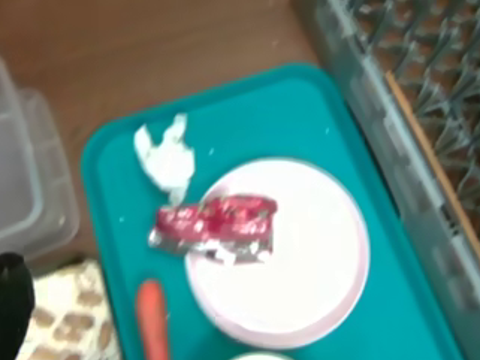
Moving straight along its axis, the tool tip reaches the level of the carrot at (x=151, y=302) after 26.7 cm.
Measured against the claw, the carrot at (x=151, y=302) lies left.
